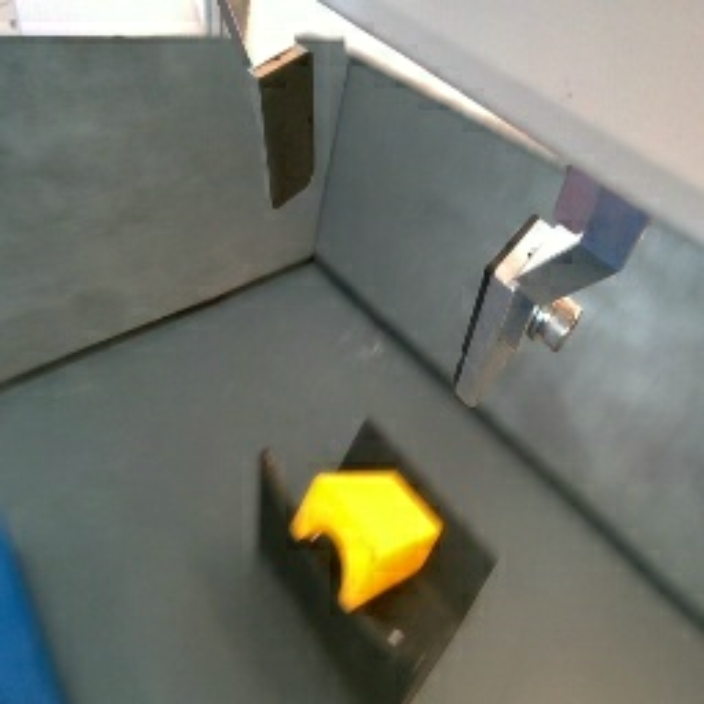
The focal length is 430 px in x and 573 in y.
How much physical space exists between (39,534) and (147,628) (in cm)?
9.1

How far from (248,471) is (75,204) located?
23.8 centimetres

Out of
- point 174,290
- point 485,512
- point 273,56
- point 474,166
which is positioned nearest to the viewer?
point 273,56

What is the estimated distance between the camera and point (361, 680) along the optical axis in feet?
0.768

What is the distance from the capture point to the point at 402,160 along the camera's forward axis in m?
0.507

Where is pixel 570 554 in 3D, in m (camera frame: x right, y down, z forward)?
(0.177, 0.117, 0.334)

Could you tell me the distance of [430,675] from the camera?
263mm

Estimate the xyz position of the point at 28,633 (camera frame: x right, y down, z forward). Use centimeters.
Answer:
(-14.6, 9.7, 19.8)

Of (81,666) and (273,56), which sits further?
(81,666)

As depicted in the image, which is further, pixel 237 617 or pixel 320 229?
pixel 320 229

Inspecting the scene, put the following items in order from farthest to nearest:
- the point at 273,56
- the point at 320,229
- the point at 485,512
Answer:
the point at 320,229 → the point at 485,512 → the point at 273,56

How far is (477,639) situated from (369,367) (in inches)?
8.24

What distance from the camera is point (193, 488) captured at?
1.043ft

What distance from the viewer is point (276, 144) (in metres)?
0.139

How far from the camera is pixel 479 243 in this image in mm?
444

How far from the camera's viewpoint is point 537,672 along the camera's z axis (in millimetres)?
275

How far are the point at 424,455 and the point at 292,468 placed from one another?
0.115 m

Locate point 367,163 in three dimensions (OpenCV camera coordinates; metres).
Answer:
(0.028, -0.176, 0.528)

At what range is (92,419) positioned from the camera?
1.118 ft

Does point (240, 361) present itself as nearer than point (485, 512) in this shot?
No

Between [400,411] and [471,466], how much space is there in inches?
2.88

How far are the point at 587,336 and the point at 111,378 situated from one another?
1.379ft

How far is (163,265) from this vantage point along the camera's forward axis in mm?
420
